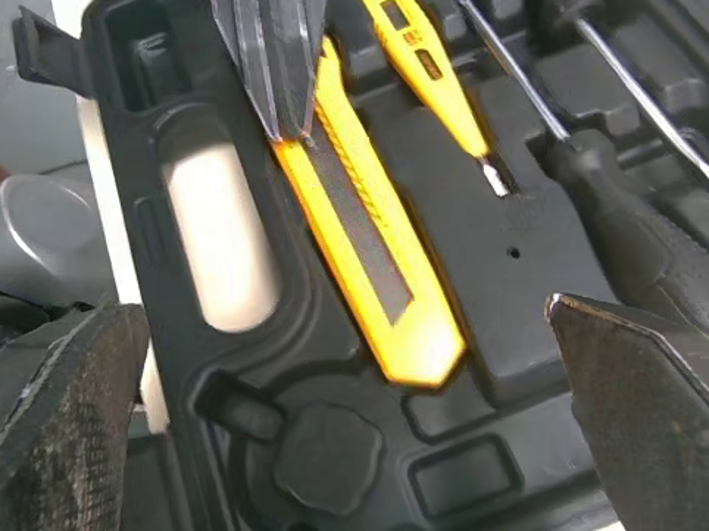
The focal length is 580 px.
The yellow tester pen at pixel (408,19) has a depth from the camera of 7.9in.
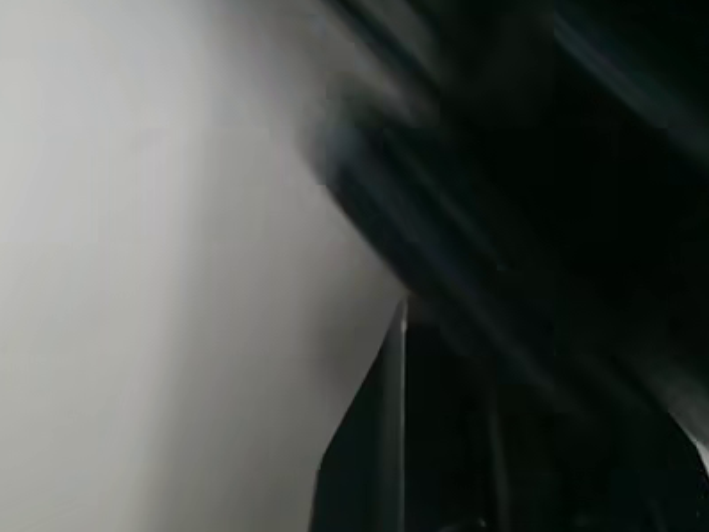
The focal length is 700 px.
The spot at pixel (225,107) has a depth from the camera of 4.1in.
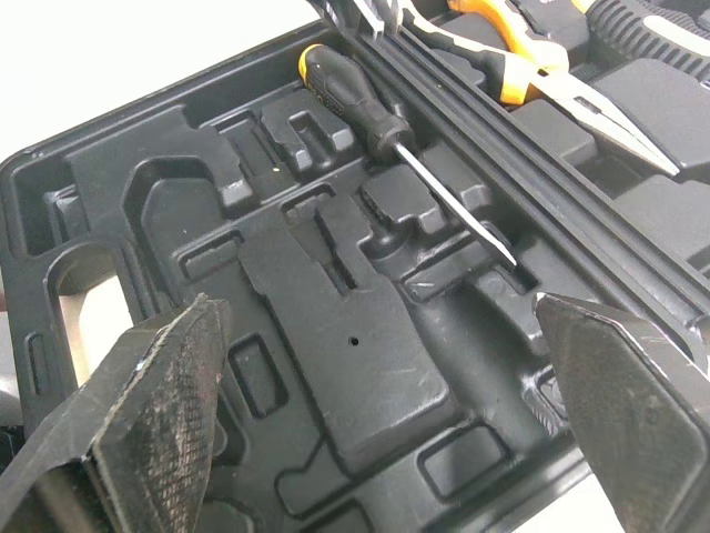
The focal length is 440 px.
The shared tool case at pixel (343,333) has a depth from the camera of 5.7in.
